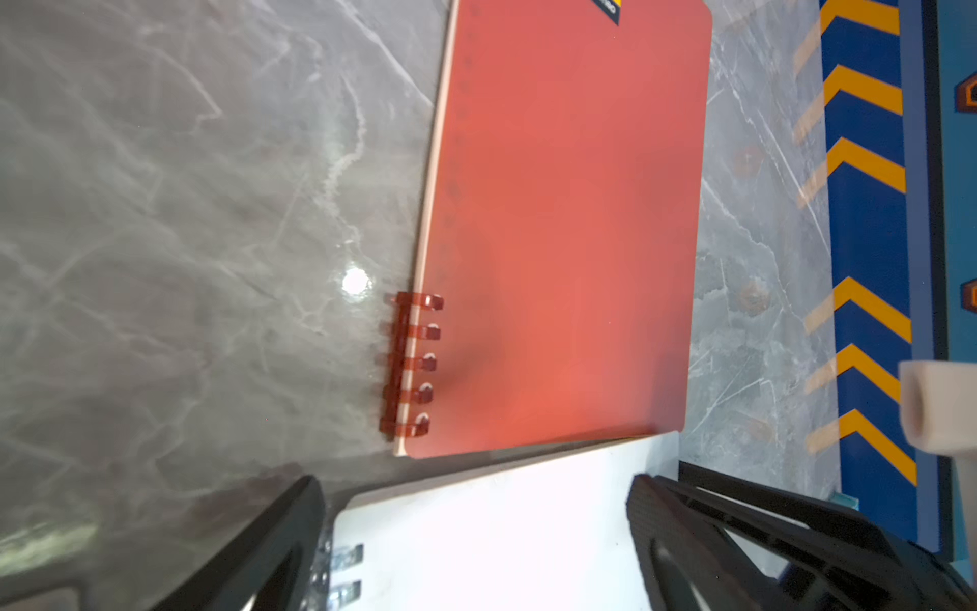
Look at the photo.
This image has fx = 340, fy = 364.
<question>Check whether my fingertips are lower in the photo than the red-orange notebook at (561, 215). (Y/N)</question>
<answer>Y</answer>
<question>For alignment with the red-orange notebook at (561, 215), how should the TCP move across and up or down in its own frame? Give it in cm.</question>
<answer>3.9 cm right; 5.0 cm up</answer>
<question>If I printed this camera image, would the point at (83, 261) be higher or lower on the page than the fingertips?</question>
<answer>higher</answer>
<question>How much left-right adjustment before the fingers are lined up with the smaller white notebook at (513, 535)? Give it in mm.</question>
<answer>15 mm right</answer>
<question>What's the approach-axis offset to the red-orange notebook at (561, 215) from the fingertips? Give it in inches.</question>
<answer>3.8 in</answer>
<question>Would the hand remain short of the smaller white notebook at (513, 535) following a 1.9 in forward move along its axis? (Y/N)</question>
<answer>N</answer>
